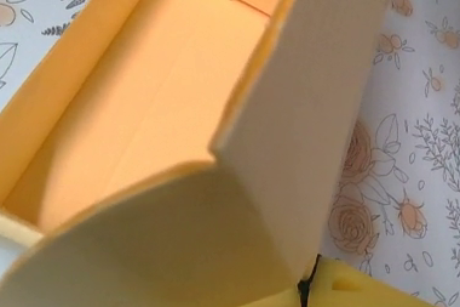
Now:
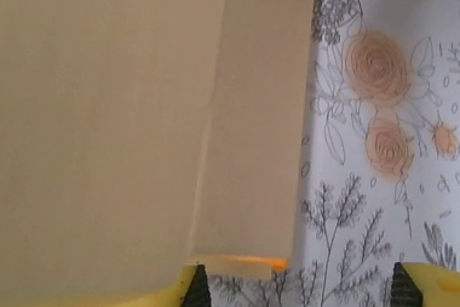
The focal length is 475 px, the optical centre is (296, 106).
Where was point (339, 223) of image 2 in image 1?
out of view
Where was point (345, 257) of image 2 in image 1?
out of view
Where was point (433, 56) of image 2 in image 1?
[399, 132]
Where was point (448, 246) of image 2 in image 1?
out of view
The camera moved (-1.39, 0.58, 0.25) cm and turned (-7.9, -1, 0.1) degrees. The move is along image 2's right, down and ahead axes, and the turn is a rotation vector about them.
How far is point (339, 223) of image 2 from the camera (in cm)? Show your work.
Match in image 1: out of view, so can't triangulate
Depth ≈ 21.5 cm
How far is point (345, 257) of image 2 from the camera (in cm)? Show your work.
Match in image 1: out of view, so can't triangulate
Depth ≈ 21.2 cm
